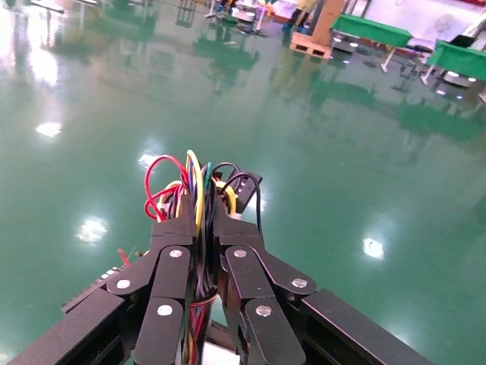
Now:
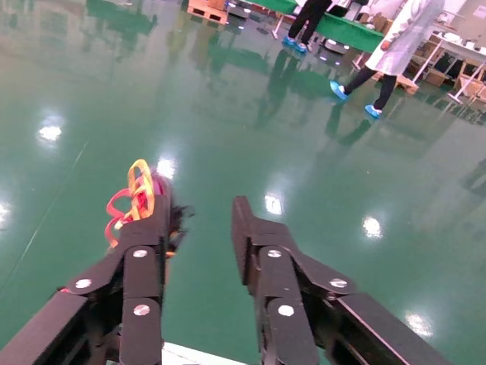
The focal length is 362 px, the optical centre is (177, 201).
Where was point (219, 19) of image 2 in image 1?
[322, 54]
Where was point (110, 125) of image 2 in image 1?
[206, 155]
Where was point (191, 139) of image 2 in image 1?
[285, 172]
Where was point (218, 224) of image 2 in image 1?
[308, 260]
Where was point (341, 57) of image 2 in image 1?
[465, 90]
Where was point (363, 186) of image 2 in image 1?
[485, 235]
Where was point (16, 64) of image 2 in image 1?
[127, 99]
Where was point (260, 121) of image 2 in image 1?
[362, 157]
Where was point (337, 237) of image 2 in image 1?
[448, 289]
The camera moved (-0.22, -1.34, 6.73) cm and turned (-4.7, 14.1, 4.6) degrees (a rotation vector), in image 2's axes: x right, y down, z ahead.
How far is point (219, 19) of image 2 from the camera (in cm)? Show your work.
In image 1: (322, 54)
Lens distortion: small
Corrected for the turn = (322, 54) rotated by (4.7, -14.1, -4.6) degrees = (217, 21)
Shift in x = 217 - 219 = -2 px, too small to triangulate
Depth by eye ~ 535.4 cm
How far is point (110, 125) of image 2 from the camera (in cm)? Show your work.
In image 1: (206, 155)
Lens distortion: small
Corrected for the turn = (206, 155) rotated by (4.7, -14.1, -4.6) degrees = (111, 125)
Shift in x = 111 - 110 = 1 px, too small to triangulate
Depth by eye ~ 230.5 cm
